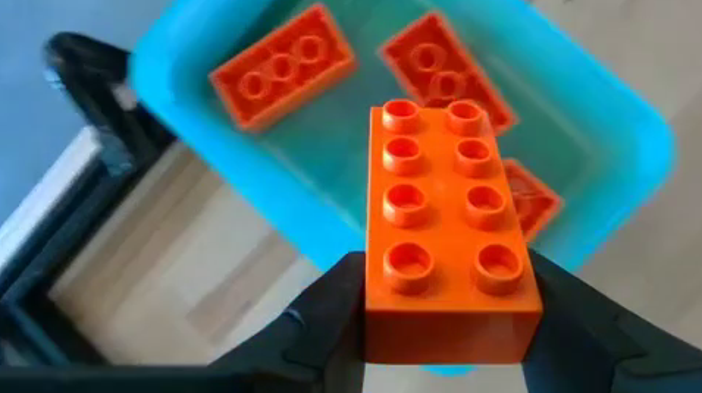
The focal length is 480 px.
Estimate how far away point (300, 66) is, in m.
0.228
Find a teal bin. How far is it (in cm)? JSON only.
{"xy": [616, 132], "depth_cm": 20.3}
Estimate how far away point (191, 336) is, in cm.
26.1
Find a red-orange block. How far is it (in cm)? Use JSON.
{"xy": [442, 225], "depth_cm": 9.5}
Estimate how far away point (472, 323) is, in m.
0.083
